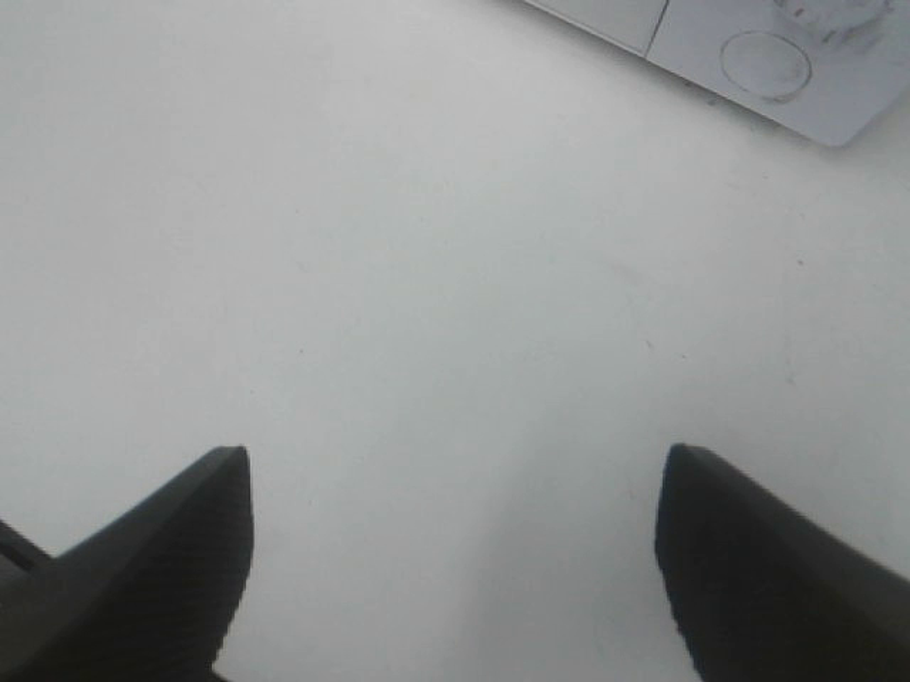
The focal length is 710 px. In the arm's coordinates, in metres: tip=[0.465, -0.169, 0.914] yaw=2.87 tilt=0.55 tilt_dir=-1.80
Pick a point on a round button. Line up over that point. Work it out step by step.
Round button: pixel (765, 63)
Where the gripper would land: (454, 466)
Offset right in the image ≈ 0.125 m
Offset up in the image ≈ 0.162 m
Image right, in the arm's axes = (cos(yaw), sin(yaw)) = (cos(2.87), sin(2.87)) = (-0.963, 0.268)
Image up, in the arm's axes = (-sin(yaw), cos(yaw)) = (-0.268, -0.963)
Move = offset right × image right + offset up × image up = 0.125 × (-0.963, 0.268) + 0.162 × (-0.268, -0.963) = (-0.164, -0.123) m
New position = tip + move = (0.465, -0.169) + (-0.164, -0.123) = (0.301, -0.292) m
Distance to move = √((-0.164)² + (-0.123)²) = 0.205 m
Already lined up (within 0.02 m)? 0.205 ≥ 0.02, so no
